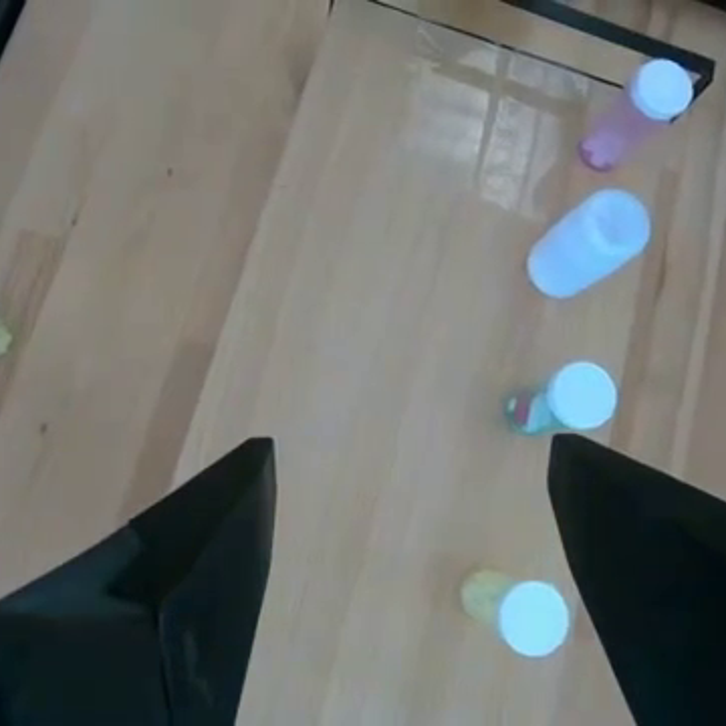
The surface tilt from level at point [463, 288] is 0 deg.
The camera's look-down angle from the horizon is 76 deg.
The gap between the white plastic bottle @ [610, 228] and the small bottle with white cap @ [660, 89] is 44 millimeters.
